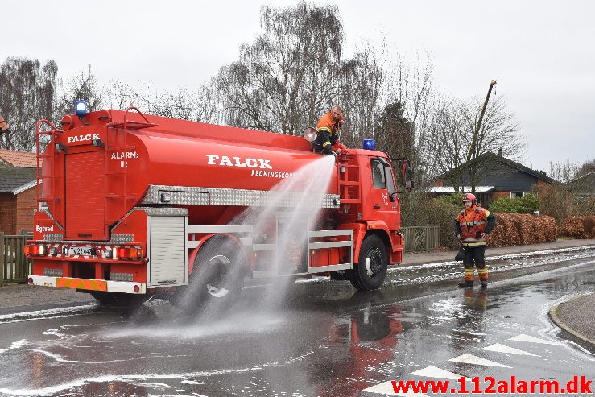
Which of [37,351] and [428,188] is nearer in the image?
[37,351]

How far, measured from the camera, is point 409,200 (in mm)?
22766

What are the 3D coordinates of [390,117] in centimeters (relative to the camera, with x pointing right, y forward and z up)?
(340, 2383, 296)

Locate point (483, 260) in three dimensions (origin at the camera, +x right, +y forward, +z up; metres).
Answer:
(3.64, 12.80, -1.21)

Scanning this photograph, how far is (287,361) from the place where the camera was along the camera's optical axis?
21.1ft

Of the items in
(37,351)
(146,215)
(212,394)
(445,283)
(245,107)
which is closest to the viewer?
(212,394)

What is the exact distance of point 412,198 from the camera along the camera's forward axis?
2289cm

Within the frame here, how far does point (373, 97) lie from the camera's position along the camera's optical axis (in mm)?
25156

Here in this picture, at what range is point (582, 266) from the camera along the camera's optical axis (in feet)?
58.5

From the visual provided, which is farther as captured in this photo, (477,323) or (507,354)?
(477,323)

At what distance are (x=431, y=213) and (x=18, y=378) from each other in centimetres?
1891

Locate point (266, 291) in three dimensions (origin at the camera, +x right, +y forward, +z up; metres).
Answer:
(-0.57, 11.96, -1.71)

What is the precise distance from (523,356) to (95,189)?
592 cm

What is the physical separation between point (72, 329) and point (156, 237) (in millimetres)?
1514

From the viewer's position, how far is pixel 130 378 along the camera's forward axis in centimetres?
574

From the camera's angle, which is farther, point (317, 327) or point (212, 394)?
point (317, 327)

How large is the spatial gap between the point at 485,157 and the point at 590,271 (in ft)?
69.2

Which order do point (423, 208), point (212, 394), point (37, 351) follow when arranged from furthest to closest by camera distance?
point (423, 208) → point (37, 351) → point (212, 394)

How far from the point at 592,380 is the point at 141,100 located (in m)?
26.7

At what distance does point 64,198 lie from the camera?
9461mm

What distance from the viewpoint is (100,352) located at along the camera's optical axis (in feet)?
22.3

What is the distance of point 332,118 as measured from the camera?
11.7m

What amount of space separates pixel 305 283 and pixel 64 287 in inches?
219
